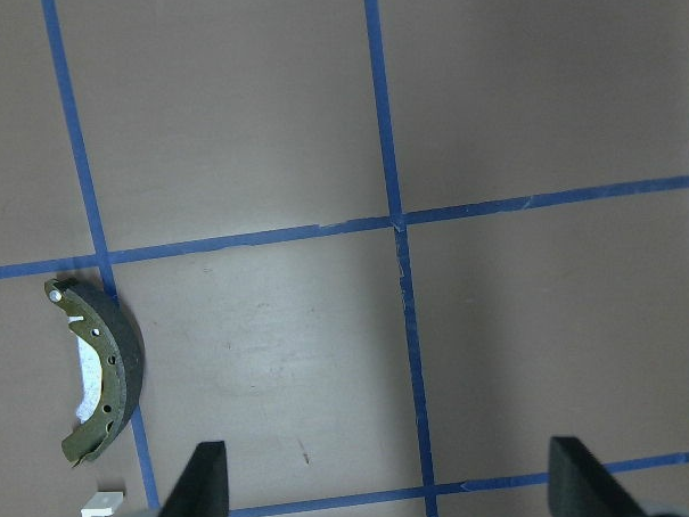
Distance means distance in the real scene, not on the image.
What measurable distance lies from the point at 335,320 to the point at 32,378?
0.26 metres

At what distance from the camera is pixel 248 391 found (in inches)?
17.59

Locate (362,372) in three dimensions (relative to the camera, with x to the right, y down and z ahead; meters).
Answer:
(0.015, 0.096, 0.444)

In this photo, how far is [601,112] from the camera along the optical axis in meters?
0.41

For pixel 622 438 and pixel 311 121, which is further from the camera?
pixel 622 438

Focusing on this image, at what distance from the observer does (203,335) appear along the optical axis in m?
0.44

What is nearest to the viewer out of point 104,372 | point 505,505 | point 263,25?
point 263,25

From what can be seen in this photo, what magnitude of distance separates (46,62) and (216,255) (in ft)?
0.64

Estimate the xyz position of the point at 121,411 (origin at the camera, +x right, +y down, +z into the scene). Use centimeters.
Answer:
(-18.1, 12.5, 42.8)

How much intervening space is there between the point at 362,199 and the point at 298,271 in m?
0.08

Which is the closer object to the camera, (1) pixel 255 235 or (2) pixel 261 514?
(1) pixel 255 235

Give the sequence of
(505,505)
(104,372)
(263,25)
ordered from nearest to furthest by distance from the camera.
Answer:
(263,25) → (104,372) → (505,505)

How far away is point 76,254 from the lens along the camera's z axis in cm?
42.8

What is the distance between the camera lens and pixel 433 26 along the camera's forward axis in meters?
0.40

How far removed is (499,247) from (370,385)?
0.16m

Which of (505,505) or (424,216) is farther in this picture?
(505,505)

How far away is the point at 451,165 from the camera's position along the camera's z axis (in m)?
0.42

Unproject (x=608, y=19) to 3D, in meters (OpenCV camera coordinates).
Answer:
(0.199, -0.180, 0.399)

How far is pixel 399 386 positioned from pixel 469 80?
0.25 m

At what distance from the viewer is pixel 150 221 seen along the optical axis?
424 mm

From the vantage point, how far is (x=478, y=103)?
40.9cm

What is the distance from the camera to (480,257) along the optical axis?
0.43 m

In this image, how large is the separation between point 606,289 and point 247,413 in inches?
12.45
